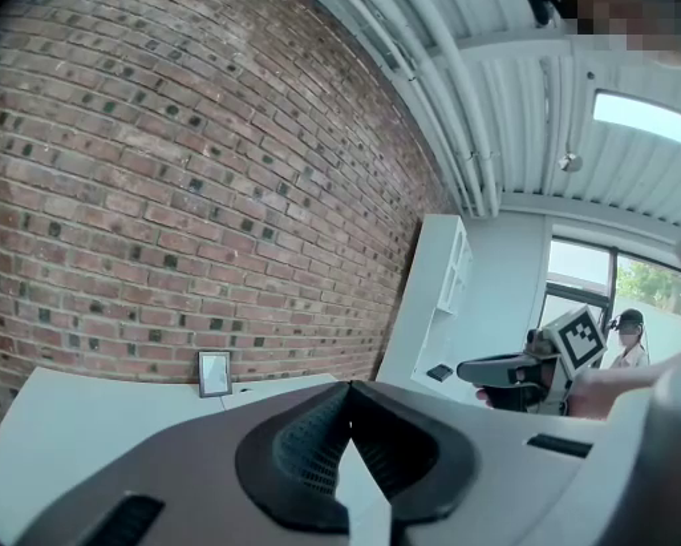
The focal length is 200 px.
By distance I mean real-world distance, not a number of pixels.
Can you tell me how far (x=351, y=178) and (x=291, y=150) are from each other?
0.327 metres

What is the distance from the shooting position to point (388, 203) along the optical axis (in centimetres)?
115.6

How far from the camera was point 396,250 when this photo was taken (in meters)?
1.309

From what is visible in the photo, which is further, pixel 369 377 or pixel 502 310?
pixel 502 310

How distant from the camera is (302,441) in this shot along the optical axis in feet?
0.215

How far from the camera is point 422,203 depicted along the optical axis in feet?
4.822

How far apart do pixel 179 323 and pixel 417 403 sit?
714mm

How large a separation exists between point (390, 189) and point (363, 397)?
4.082 ft

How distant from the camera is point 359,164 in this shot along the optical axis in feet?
3.083

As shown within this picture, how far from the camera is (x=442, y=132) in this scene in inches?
49.01

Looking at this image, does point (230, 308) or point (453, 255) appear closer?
point (230, 308)

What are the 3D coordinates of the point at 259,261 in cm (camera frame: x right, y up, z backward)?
(-28.9, 4.5, -69.5)

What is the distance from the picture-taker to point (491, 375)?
19.3 centimetres

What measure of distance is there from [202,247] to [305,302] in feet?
1.529

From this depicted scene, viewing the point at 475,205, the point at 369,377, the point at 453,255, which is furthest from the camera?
the point at 475,205

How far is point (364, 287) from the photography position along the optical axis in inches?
44.82

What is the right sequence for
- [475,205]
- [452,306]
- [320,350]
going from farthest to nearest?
[475,205], [452,306], [320,350]

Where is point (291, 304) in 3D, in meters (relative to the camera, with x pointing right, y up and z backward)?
(-0.206, -0.132, -0.820)

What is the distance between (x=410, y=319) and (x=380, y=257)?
1.575 feet

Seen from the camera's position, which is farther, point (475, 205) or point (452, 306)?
point (475, 205)

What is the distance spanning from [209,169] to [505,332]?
2.648 meters

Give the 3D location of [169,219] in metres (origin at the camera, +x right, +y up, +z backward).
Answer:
(-0.489, 0.160, -0.474)

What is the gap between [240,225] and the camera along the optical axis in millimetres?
628
